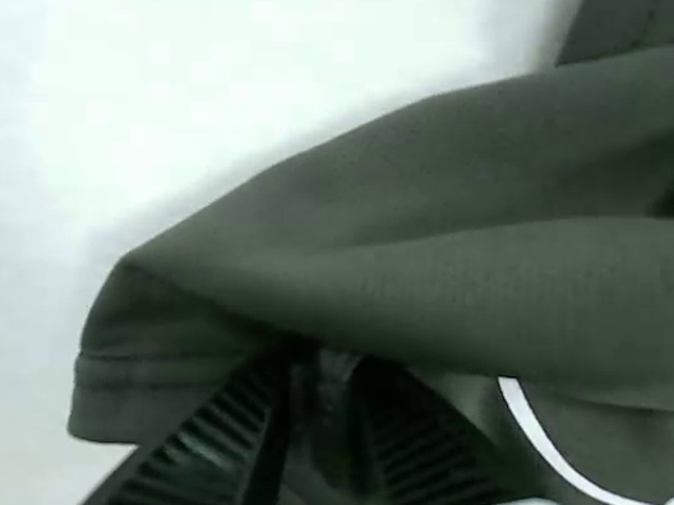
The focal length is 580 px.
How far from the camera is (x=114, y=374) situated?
12.2 centimetres

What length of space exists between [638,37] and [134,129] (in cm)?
10.5

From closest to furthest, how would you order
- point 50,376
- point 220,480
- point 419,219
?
point 220,480, point 419,219, point 50,376

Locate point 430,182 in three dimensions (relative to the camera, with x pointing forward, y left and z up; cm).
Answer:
(11.4, -1.9, 1.4)

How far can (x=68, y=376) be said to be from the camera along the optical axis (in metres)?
0.153

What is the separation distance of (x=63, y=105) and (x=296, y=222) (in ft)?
0.196

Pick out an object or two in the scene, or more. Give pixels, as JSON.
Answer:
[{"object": "black shirt", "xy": [456, 281]}]

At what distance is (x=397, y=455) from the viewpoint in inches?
3.66

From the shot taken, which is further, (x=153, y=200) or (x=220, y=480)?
(x=153, y=200)

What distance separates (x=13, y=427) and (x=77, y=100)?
9.3 centimetres

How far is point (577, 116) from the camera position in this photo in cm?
11.0

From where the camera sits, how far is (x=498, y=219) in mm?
117

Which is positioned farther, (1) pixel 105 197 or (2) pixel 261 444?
(1) pixel 105 197

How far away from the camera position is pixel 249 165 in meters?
0.130

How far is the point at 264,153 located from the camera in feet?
0.424

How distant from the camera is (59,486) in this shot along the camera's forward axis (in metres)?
0.166

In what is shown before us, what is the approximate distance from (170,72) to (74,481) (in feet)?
0.388

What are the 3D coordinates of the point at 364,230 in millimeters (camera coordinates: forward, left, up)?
(113, -5, 4)
